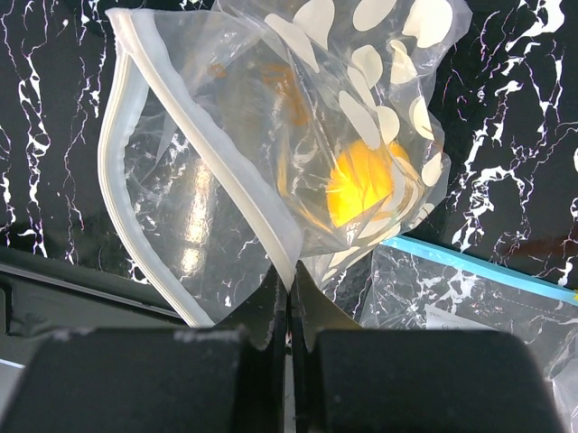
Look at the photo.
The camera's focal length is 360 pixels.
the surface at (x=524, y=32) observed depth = 30.1 cm.
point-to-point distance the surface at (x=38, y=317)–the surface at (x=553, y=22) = 62.5 cm.
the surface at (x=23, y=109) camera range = 37.0 cm.
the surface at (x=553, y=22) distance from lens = 29.7 cm.
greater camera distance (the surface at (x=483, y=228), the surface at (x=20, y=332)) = The surface at (x=20, y=332).
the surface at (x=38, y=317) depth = 43.5 cm.
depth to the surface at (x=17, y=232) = 41.0 cm.
